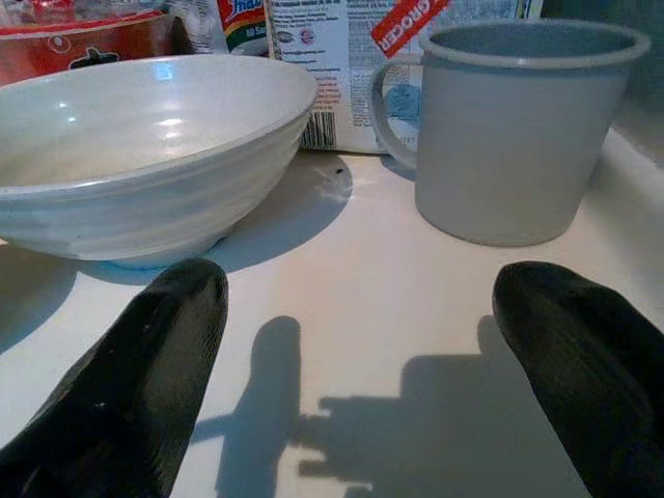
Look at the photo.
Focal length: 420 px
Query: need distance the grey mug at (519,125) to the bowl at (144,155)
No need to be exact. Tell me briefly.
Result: Looks like 20 cm.
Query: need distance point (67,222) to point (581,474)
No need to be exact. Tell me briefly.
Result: Looks like 14 cm.
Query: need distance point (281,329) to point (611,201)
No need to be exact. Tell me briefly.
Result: Looks like 15 cm.
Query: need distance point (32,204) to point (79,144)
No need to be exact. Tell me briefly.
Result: Looks like 12 cm.
